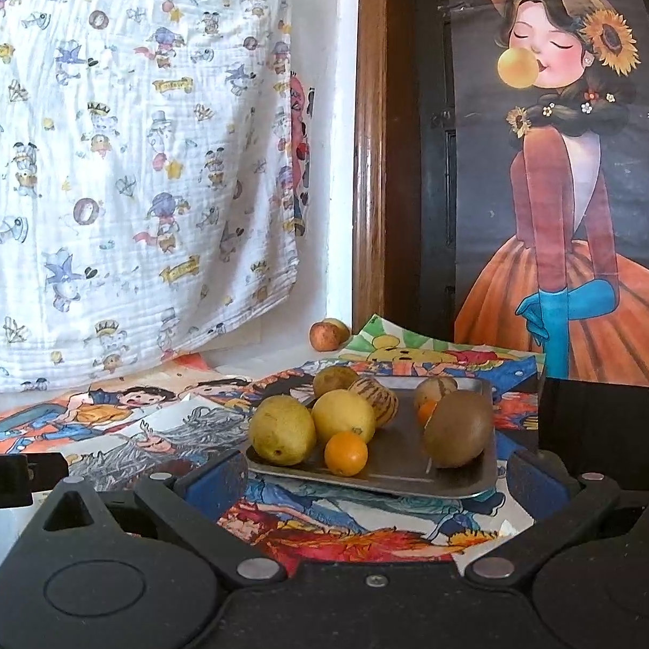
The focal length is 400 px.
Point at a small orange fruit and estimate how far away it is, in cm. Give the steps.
Pixel: (346, 453)
Edges: (324, 454), (368, 454)
Size in the image = 368 − 324 = 44 px
Physical size ≈ 3.3 cm
Distance = focal length × physical size ÷ size in the image = 400 × 3.3 ÷ 44 = 30.0 cm
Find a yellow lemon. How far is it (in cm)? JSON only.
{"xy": [344, 415], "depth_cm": 32.2}
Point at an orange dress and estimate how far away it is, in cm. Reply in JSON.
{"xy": [565, 200], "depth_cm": 84.7}
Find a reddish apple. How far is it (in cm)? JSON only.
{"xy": [328, 334], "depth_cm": 78.9}
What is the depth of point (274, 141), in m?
0.661
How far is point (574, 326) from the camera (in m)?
0.895
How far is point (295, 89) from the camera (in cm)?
69.5
